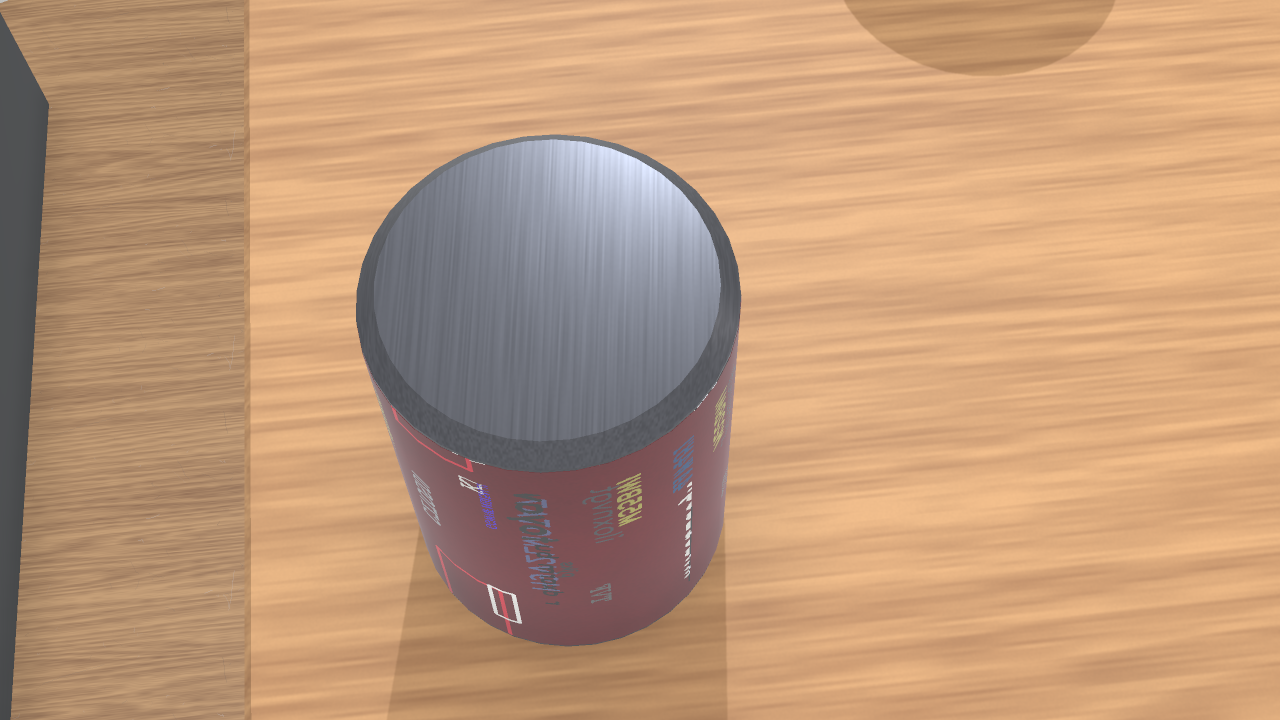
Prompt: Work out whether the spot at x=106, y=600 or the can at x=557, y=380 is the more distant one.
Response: The spot at x=106, y=600, by depth.

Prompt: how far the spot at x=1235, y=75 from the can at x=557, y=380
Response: I'd say 25.9 cm.

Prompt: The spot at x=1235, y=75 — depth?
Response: It's about 48.5 cm away.

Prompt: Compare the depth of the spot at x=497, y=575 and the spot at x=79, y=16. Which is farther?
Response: The spot at x=79, y=16 is deeper.

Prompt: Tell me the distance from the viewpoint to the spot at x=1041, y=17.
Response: Somewhere near 49.6 cm.

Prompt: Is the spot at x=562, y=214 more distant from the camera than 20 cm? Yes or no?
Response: yes

